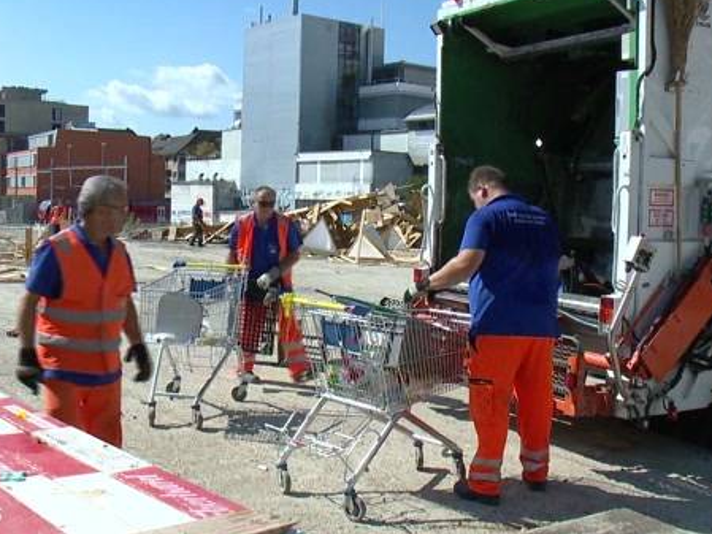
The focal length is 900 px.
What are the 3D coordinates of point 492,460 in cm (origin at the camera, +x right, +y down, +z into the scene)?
(76, 108, 505)

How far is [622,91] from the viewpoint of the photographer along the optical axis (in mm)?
5571

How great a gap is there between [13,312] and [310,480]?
877 cm

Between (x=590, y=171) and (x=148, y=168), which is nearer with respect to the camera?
(x=590, y=171)

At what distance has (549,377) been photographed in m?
5.28

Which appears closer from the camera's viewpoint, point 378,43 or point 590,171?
point 590,171

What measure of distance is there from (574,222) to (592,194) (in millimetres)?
297

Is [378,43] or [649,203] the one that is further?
[378,43]

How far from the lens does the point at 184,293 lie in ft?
21.9

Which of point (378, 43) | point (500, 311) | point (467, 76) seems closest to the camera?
point (500, 311)

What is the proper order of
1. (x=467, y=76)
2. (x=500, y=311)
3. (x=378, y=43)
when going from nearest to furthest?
(x=500, y=311) < (x=467, y=76) < (x=378, y=43)

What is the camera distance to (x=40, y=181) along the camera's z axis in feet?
231

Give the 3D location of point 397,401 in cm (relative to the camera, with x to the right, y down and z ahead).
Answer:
(23, 75, 502)

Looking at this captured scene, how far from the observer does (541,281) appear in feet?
17.0

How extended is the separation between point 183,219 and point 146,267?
115 ft

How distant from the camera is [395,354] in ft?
16.1

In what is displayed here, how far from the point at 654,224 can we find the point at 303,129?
63.0 meters

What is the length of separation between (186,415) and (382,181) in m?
48.2

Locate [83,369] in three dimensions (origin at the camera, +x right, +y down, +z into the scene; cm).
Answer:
(-125, 47, 416)

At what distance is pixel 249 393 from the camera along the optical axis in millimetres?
7746

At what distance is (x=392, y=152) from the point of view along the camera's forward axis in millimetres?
55878

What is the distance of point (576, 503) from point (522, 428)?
515 millimetres

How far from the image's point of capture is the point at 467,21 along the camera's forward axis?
23.7 ft
